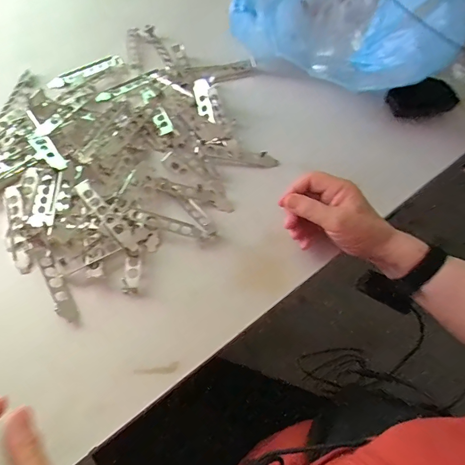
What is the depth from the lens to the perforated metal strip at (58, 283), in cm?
42.9
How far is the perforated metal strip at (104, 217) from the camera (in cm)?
45.0
